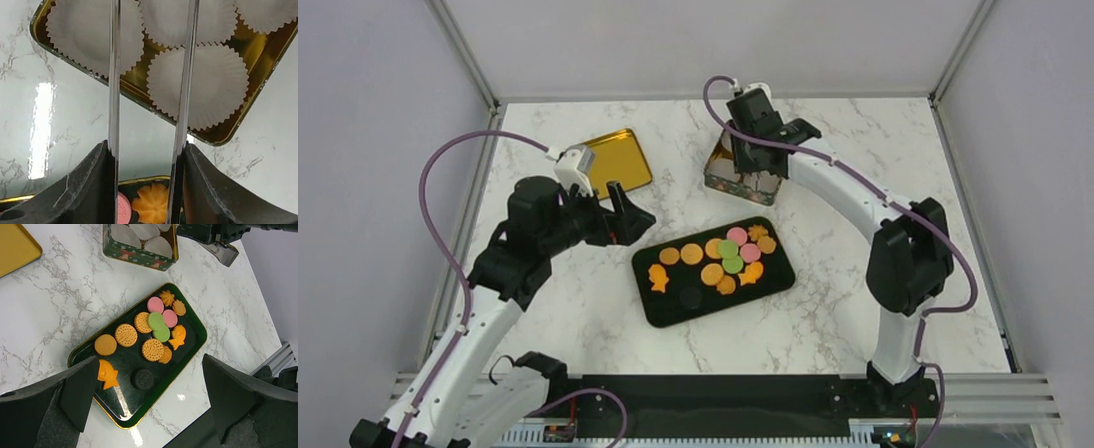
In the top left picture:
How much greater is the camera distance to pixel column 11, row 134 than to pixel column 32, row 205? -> roughly 21.3 centimetres
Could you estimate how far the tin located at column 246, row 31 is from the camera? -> roughly 25.6 centimetres
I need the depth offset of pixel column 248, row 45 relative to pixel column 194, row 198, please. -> roughly 15.1 centimetres
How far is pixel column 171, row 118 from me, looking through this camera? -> roughly 25.4 centimetres
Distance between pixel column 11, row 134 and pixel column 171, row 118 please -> roughly 14.8 centimetres
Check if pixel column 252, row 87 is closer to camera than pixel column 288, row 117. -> yes
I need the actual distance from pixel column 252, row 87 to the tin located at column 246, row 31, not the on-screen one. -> roughly 4.4 centimetres
